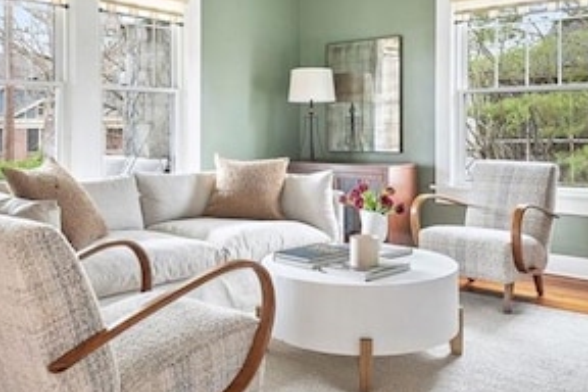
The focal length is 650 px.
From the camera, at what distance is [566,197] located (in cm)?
468

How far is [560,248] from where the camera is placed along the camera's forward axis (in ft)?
15.6

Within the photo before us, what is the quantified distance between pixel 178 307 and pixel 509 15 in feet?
12.2

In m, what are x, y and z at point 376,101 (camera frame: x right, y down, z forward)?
(0.72, -0.84, 5.66)

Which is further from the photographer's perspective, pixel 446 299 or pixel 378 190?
pixel 378 190

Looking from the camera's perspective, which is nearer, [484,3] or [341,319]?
[341,319]

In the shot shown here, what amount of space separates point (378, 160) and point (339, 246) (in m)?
2.43

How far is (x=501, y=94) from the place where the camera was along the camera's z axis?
16.4 ft

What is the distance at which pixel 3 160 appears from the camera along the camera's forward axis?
419 centimetres

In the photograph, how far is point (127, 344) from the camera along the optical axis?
6.47ft

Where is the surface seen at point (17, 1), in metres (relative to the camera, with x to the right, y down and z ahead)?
(-1.83, -1.29, 4.18)

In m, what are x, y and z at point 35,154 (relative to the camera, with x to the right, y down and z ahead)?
(-1.74, -0.29, 4.36)

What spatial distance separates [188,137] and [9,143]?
149 centimetres

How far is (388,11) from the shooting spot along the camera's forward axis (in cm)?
552

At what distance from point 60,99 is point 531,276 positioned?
3274mm

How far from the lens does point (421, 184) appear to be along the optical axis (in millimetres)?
5437

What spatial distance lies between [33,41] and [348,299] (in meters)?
2.92

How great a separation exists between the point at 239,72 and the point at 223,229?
6.99ft

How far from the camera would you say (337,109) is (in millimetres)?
5952

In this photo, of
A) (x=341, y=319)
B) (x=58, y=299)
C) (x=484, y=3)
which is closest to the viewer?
(x=58, y=299)

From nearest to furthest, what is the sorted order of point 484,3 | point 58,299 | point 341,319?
1. point 58,299
2. point 341,319
3. point 484,3

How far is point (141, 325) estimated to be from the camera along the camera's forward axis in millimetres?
2129
